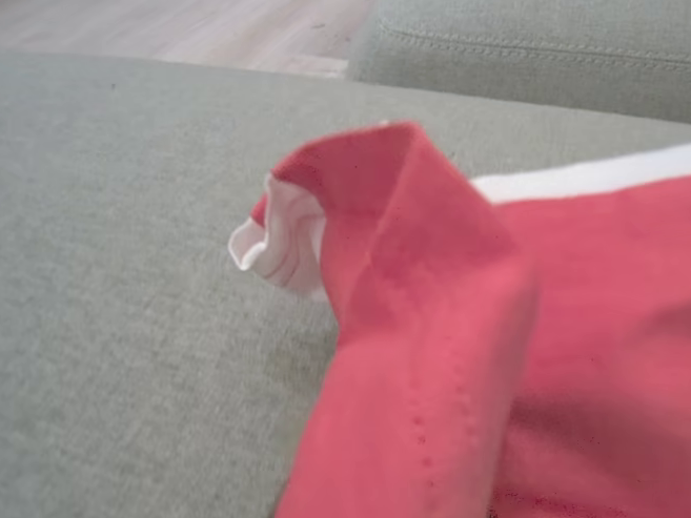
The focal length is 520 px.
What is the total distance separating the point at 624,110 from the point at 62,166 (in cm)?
35.8

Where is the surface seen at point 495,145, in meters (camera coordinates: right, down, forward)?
(0.061, -0.045, 0.215)

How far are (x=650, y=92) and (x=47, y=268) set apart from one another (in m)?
0.386

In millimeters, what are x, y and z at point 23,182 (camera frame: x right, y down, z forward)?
(-127, -30, 217)

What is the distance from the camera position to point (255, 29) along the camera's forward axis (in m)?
1.320

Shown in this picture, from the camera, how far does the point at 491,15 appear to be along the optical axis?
40.6cm

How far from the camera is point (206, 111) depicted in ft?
0.835

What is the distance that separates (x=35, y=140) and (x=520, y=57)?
1.043ft

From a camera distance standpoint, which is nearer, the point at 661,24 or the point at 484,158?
the point at 484,158

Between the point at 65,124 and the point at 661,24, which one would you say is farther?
the point at 661,24

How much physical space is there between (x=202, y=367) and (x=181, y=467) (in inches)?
1.11

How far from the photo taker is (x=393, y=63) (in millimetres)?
436

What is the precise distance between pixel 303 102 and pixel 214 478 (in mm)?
187

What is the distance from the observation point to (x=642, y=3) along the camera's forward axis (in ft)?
1.244

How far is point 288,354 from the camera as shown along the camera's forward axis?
0.447 feet

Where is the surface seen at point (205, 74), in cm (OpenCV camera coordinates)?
(-7.3, -9.6, 29.3)

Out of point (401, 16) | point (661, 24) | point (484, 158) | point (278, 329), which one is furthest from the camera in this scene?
point (401, 16)

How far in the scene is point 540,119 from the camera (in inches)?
9.18

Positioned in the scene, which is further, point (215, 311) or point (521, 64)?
point (521, 64)

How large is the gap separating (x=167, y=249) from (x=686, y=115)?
367mm

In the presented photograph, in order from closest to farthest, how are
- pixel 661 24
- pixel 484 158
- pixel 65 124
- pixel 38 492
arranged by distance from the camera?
pixel 38 492, pixel 484 158, pixel 65 124, pixel 661 24

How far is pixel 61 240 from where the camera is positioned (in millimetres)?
184

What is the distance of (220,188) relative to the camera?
20.0 centimetres
